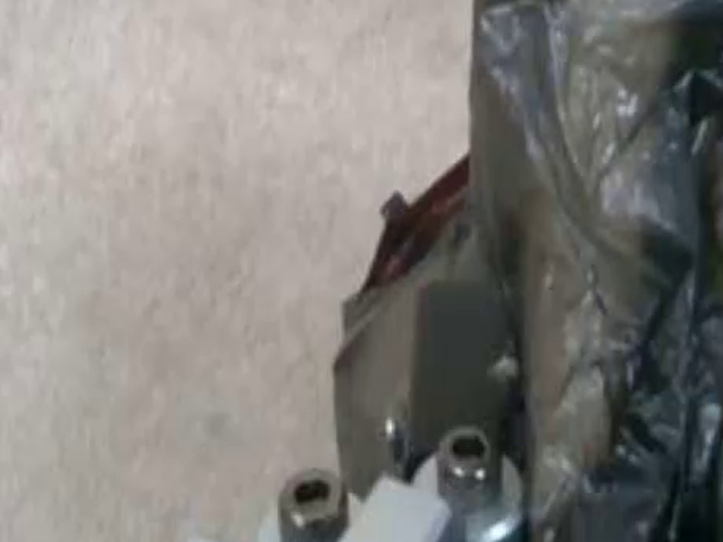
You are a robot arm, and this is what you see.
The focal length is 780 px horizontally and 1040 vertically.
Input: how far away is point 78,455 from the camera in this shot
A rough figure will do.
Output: Maybe 40 cm.
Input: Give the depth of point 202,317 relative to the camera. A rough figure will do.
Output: That's 43 cm.
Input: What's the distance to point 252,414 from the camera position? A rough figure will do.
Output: Roughly 42 cm.
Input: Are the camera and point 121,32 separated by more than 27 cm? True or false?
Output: True.
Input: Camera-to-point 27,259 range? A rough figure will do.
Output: 42 cm or so.
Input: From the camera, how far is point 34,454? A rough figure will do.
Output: 39 cm.
